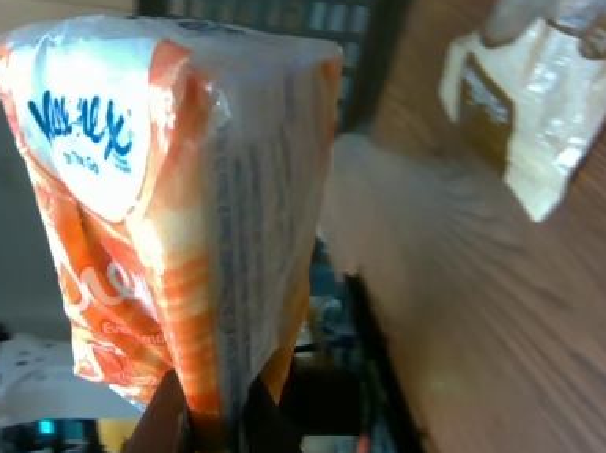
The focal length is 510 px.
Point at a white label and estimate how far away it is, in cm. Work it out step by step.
Pixel: (87, 104)
Endpoints: (80, 200), (88, 41)
Size in pixels = √((88 - 80)² + (200 - 41)²) = 159 px
Real size ≈ 2.3 cm
Depth = focal length × real size / size in pixels = 510 × 2.3 / 159 = 7.4 cm
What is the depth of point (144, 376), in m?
0.096
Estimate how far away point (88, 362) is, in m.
0.101
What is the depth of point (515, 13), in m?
0.313
